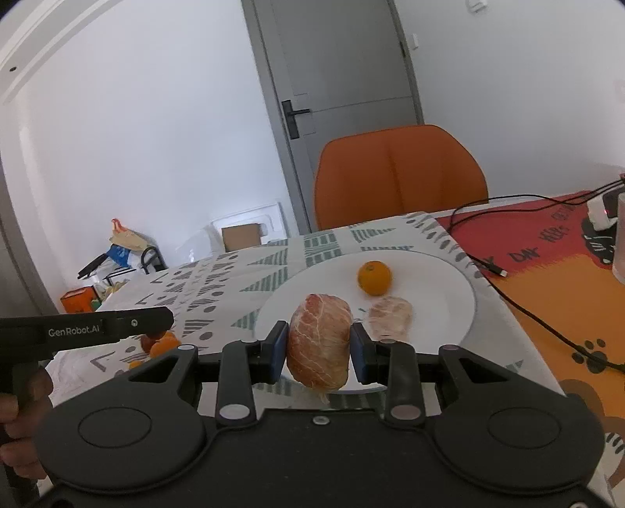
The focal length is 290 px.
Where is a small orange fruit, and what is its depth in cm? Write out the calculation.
Location: (374, 274)
Opposite edges: (361, 266), (388, 289)
Span in the image = √((388 − 361)² + (289 − 266)²) = 35 px
Physical span ≈ 3.9 cm
Distance from the camera = focal length × physical span / span in the image = 290 × 3.9 / 35 = 32.3 cm
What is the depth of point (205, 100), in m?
1.440
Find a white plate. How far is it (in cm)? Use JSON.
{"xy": [439, 292], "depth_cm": 26.9}
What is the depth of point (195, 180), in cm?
164.0
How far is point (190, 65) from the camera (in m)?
1.336
